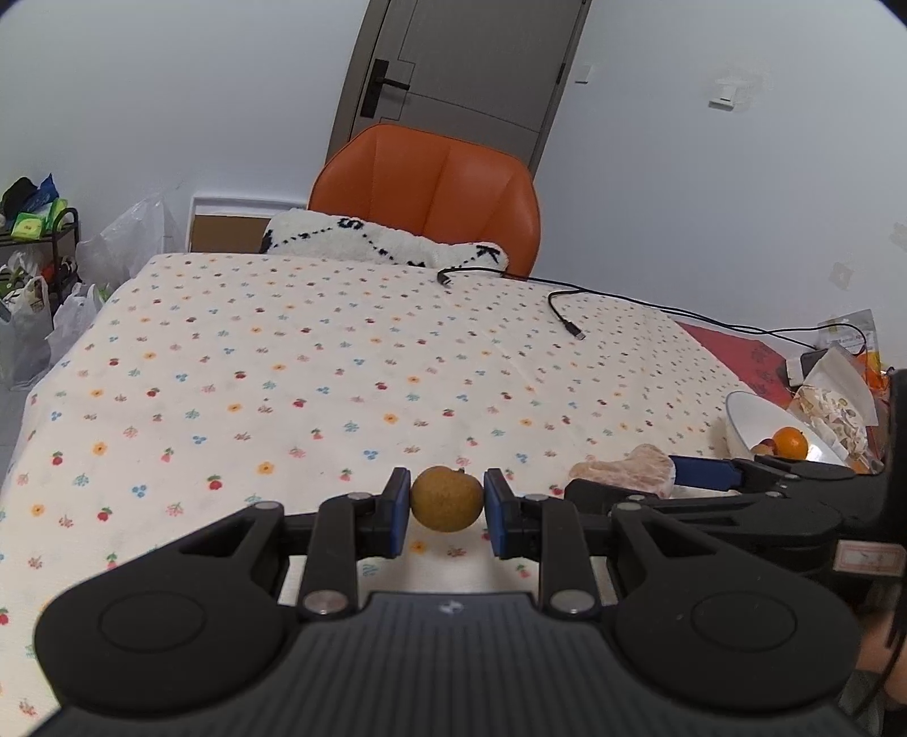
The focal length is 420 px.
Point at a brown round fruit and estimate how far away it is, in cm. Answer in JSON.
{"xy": [445, 497], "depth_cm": 14.1}
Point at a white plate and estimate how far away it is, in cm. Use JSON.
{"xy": [754, 418], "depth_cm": 33.6}
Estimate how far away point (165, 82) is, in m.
0.933
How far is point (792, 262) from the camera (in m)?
0.743
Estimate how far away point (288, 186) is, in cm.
137.3
